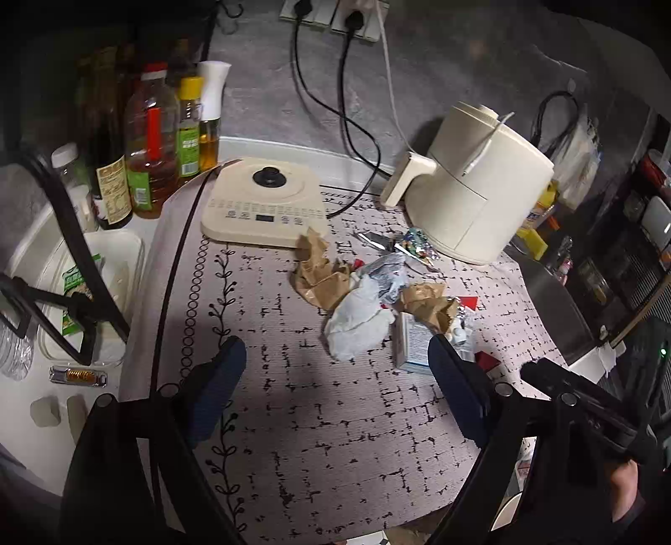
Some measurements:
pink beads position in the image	can't see any pink beads
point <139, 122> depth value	20.1 cm
